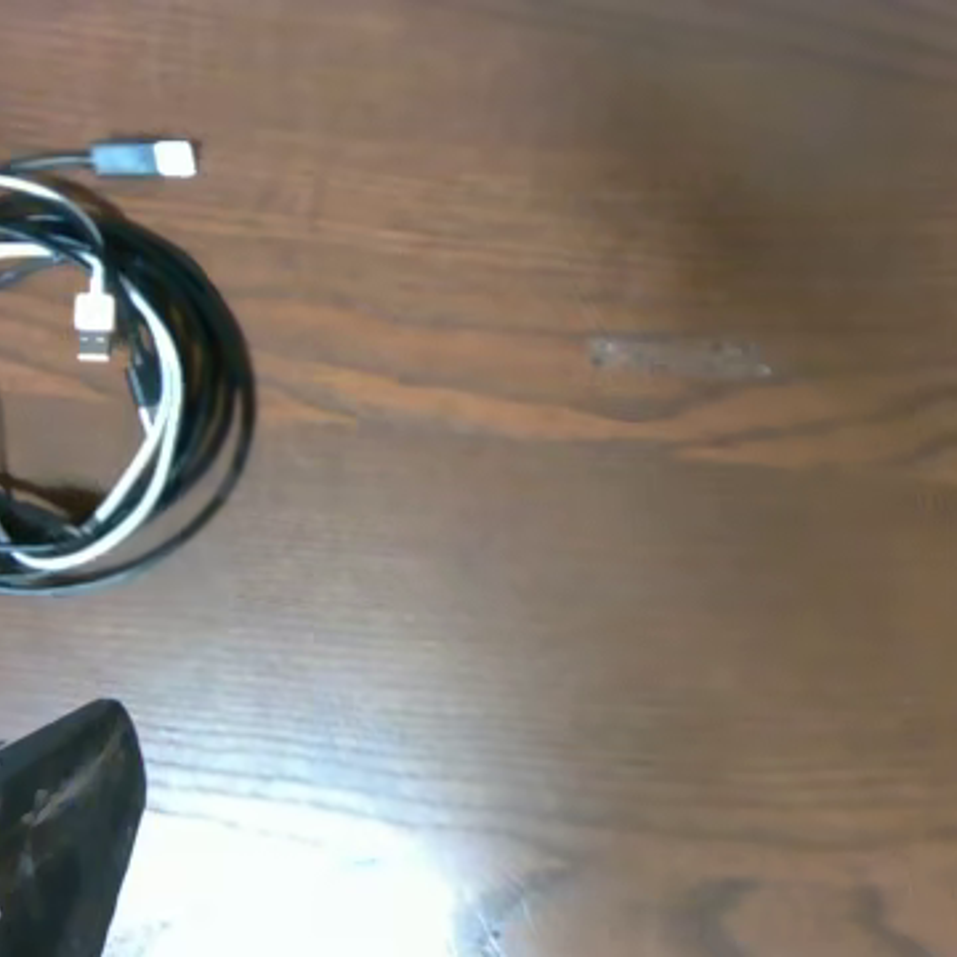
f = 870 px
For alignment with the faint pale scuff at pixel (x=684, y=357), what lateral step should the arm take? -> 5.6 centimeters to the right
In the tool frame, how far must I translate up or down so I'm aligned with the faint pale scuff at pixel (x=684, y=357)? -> 4.2 centimeters down
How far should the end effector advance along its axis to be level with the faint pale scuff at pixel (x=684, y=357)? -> 30.5 centimeters
